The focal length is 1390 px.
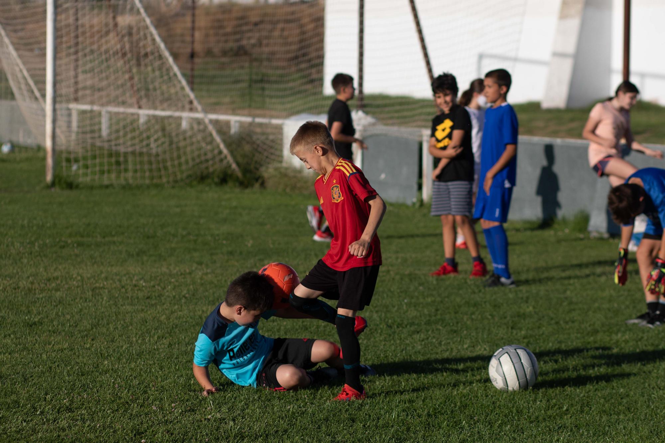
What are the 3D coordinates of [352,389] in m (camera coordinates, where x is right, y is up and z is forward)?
(0.12, -0.98, 8.16)

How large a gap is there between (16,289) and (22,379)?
397 centimetres

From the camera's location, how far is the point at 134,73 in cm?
2794

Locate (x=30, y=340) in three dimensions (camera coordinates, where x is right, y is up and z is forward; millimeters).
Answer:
(-2074, -815, 9578)

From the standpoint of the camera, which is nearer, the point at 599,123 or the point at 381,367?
the point at 381,367

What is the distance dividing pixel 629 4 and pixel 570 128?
798 inches

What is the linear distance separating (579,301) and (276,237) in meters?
5.95

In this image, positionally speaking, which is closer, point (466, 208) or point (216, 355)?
point (216, 355)

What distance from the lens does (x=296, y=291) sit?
850 centimetres

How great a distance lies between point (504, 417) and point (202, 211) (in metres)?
14.3

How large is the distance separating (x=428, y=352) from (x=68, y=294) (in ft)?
11.4

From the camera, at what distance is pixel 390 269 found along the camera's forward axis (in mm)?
15727

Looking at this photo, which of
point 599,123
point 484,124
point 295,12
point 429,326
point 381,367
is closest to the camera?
point 381,367

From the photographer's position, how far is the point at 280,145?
28.6 m

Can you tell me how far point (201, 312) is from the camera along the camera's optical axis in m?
11.5

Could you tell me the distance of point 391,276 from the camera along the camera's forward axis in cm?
1493

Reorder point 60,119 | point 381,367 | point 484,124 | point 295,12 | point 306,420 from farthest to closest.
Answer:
point 295,12
point 60,119
point 484,124
point 381,367
point 306,420

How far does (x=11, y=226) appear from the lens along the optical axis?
1753 cm

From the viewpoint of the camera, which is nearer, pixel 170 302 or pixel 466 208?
pixel 170 302

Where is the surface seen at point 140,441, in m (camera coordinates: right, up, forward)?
(-0.95, -1.09, 6.88)

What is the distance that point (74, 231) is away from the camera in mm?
17437

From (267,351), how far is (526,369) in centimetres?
164

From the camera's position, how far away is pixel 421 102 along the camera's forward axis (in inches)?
1292
